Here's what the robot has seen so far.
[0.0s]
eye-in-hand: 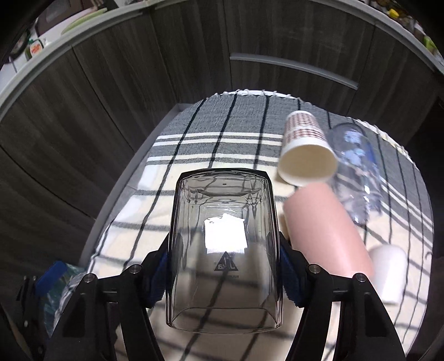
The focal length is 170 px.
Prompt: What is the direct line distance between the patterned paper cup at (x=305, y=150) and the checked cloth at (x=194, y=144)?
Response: 16.2 cm.

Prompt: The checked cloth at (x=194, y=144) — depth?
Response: 25.3 cm.

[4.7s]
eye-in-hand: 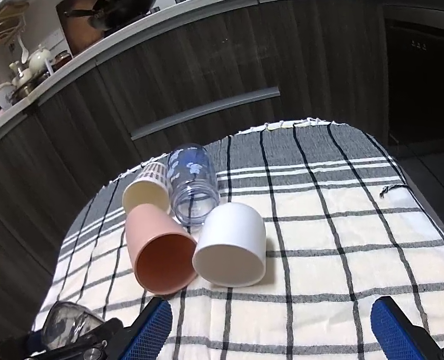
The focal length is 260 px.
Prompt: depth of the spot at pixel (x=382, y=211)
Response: 24.9 cm.

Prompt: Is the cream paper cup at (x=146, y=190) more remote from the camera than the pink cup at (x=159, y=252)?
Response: Yep.

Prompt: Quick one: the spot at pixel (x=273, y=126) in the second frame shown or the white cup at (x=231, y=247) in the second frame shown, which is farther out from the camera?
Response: The spot at pixel (x=273, y=126) in the second frame shown.

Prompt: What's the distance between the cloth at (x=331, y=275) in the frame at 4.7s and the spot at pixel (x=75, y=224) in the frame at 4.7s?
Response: 48.2 cm.

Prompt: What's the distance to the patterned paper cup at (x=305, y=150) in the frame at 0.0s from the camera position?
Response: 15.9 cm.

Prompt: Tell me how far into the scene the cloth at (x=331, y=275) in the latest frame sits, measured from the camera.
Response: 21.3 cm.

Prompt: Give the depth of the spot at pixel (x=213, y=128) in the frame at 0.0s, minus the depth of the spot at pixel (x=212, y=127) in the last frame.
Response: -69.3 cm.

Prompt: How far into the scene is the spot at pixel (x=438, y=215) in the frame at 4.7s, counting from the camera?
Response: 58.8 cm.

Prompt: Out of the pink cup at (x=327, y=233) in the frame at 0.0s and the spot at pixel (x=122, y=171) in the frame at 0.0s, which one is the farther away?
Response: The spot at pixel (x=122, y=171) in the frame at 0.0s.

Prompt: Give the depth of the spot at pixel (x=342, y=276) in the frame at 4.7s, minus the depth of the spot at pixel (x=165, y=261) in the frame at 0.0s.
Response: 12.3 cm.

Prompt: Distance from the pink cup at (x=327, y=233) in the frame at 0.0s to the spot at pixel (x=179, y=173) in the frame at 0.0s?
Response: 19.3 cm.

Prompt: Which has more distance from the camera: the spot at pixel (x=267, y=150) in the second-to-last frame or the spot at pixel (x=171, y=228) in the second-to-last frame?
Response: The spot at pixel (x=267, y=150) in the second-to-last frame.

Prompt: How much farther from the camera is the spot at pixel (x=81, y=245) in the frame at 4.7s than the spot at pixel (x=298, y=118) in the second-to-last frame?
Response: 20.8 cm.

